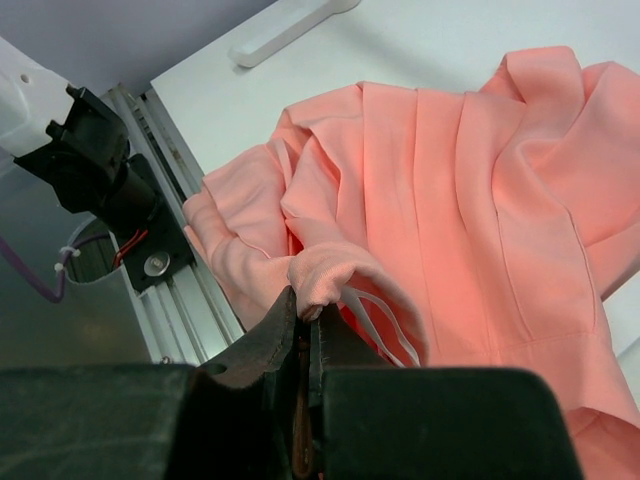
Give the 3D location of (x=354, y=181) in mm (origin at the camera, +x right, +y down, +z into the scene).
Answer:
(27, -52, 333)

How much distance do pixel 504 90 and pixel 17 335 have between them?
571 millimetres

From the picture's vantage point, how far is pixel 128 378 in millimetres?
34

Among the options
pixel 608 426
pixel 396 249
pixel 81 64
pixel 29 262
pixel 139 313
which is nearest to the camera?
pixel 608 426

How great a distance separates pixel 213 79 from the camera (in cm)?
56.2

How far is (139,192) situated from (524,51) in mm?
418

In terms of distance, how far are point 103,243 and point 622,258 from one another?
504mm

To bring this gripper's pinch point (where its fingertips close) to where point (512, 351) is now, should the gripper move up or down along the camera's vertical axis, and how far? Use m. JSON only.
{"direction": "down", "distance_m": 0.052}

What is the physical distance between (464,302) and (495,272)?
3.1 cm

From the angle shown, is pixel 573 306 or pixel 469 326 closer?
pixel 573 306

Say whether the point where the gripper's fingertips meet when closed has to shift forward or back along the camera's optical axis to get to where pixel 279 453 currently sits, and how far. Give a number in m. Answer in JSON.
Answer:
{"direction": "back", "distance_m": 0.082}

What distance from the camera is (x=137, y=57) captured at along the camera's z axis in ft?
1.988

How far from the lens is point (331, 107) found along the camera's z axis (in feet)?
1.304

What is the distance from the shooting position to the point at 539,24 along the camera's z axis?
44.6 cm

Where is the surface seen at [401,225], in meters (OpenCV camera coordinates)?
(0.066, -0.014, 0.328)

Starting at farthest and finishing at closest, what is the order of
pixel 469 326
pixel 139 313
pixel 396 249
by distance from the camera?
1. pixel 139 313
2. pixel 396 249
3. pixel 469 326

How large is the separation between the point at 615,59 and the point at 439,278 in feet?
1.009

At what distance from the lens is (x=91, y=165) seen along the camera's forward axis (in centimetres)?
34.2

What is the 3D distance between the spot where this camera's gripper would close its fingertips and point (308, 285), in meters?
0.030

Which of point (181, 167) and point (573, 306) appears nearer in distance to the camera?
point (573, 306)

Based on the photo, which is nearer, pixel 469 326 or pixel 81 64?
pixel 469 326

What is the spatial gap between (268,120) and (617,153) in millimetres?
357

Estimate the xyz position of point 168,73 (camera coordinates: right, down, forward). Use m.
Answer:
(-0.236, -0.261, 0.604)

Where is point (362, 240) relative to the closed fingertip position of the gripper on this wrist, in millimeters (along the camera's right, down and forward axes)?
(37, -21, 164)

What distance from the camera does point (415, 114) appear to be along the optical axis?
376 millimetres

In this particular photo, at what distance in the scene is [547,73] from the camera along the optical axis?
0.361 metres

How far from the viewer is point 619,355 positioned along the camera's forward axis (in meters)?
0.267
